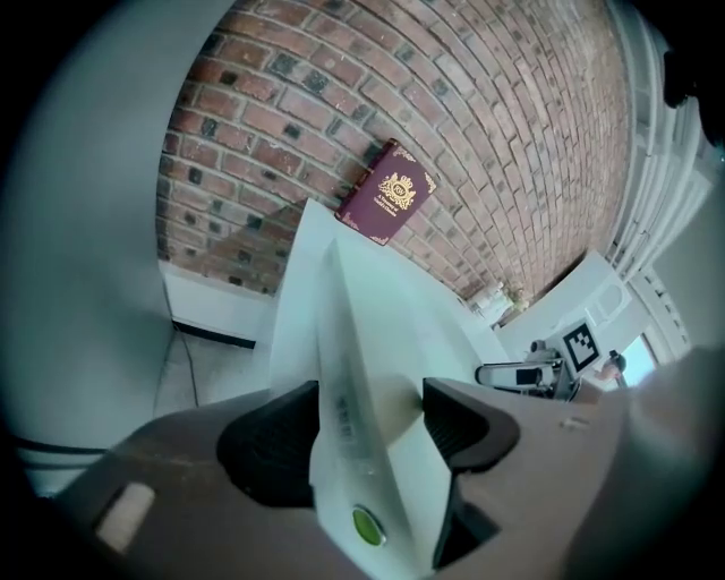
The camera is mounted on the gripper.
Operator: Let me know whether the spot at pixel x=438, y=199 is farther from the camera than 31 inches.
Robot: No.
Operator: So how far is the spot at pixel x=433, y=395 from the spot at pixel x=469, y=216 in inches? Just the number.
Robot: 23.8
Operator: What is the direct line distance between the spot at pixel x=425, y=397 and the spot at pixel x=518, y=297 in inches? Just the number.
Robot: 40.2
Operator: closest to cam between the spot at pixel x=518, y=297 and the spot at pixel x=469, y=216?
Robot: spot at pixel x=469, y=216
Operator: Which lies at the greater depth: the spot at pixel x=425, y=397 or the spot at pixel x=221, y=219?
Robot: spot at pixel x=221, y=219
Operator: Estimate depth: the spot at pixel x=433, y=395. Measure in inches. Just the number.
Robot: 3.0
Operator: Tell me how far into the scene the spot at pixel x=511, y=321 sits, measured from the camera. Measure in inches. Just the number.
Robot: 47.4
